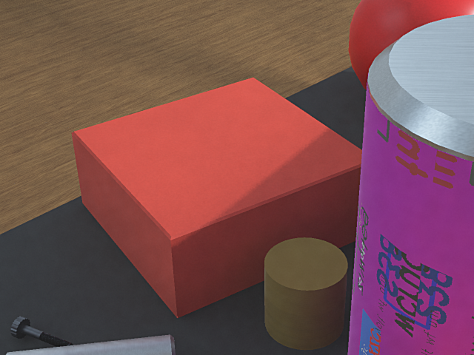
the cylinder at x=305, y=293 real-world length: 1.5 in
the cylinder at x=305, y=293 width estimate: 1.0 in
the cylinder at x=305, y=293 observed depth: 9.9 in
